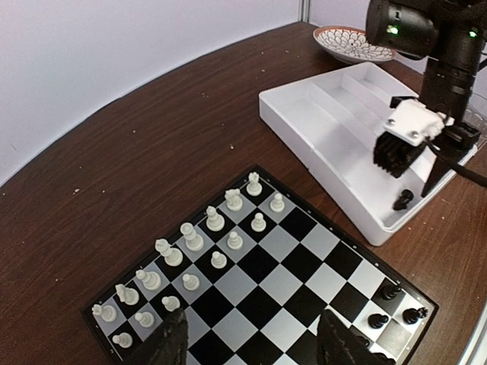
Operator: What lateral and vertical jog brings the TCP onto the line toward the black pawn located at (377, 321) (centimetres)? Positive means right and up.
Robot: +12.0, -11.0
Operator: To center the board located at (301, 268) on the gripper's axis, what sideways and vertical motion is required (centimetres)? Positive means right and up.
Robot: +4.9, -8.6
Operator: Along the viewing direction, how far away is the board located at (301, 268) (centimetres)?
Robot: 24.6
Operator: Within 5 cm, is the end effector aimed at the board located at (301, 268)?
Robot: no
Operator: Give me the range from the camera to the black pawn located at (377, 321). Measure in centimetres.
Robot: 20.2
